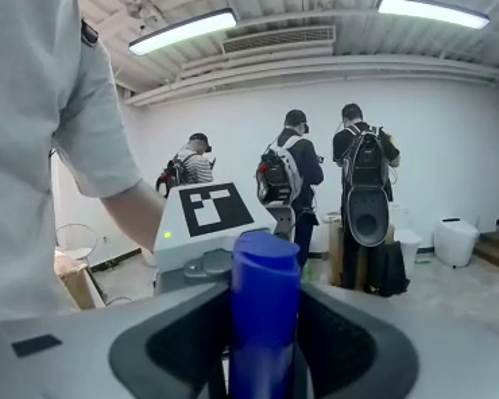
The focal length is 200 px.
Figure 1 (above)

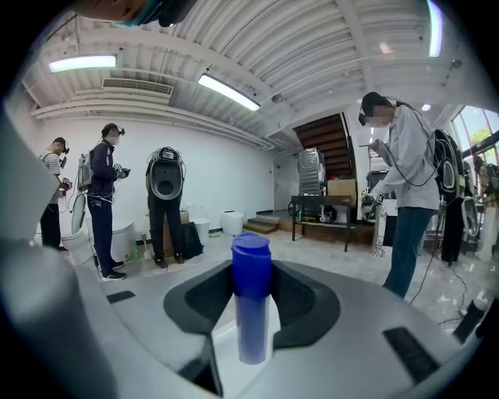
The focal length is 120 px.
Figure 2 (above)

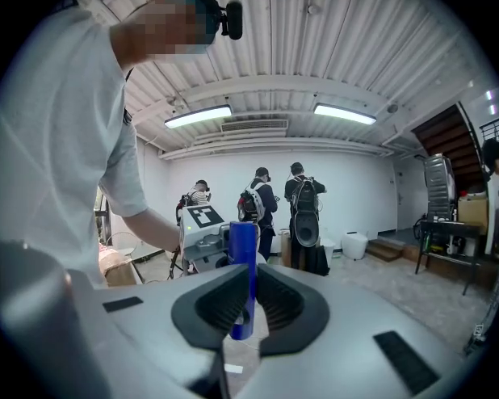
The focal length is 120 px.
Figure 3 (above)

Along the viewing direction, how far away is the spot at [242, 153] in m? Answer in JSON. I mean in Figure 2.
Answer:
{"result_m": 3.42}
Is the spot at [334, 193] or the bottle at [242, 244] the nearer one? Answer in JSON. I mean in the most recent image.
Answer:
{"result": "bottle at [242, 244]"}
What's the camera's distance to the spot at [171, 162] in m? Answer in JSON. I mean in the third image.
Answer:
{"result_m": 3.20}
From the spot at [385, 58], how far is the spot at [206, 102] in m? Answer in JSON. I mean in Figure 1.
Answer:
{"result_m": 2.60}
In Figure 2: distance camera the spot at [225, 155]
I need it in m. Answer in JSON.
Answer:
{"result_m": 3.03}
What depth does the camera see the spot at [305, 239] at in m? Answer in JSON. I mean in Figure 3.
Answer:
{"result_m": 1.46}
